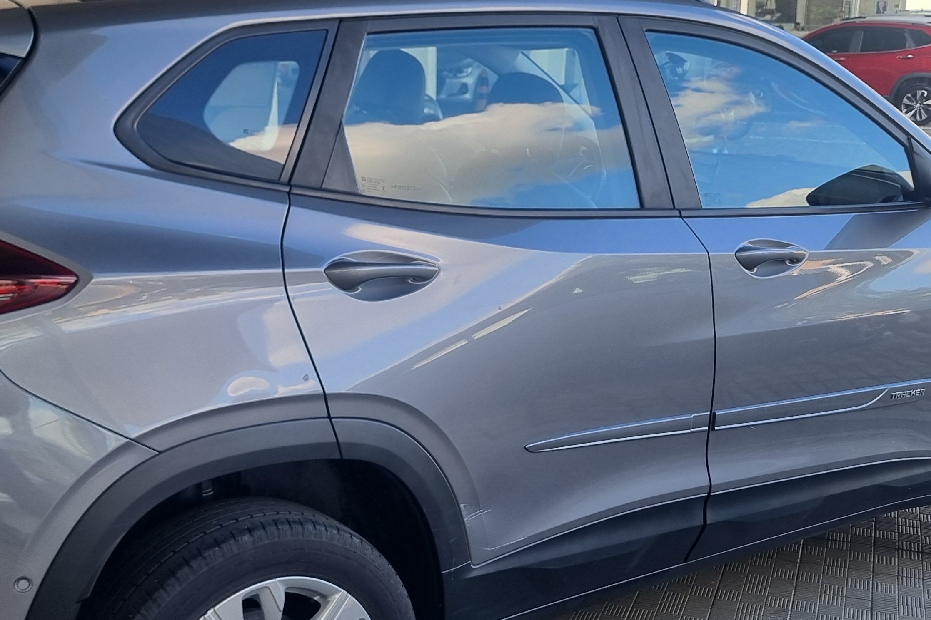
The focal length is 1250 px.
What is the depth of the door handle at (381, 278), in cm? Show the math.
Edges: (323, 271), (439, 271)
Real size ≈ 20.1 cm
Apparent size = 439 - 323 = 116 px
Depth = focal length × real size / apparent size = 1250 × 20.1 / 116 = 216.6 cm
